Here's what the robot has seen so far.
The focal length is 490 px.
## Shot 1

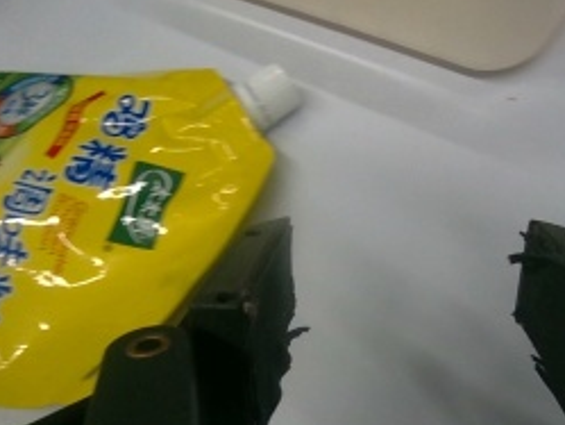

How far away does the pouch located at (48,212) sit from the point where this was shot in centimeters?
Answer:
19.2
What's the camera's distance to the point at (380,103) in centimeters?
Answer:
20.6
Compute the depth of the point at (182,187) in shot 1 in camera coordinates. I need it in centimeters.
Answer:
18.7
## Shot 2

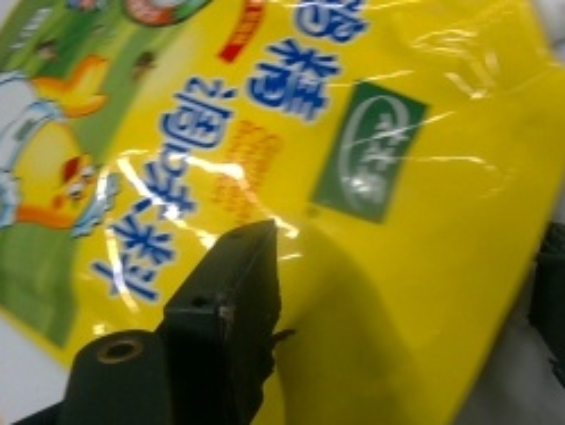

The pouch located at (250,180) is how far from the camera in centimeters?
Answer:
11.9
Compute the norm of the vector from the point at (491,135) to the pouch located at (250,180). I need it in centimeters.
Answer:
5.6
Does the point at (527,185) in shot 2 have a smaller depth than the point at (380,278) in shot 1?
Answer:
Yes.
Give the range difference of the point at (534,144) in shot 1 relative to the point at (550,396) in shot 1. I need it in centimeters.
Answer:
4.3
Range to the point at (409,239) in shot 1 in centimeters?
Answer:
17.0
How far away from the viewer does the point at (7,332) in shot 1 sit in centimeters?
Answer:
17.9
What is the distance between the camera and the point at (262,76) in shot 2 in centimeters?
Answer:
12.4
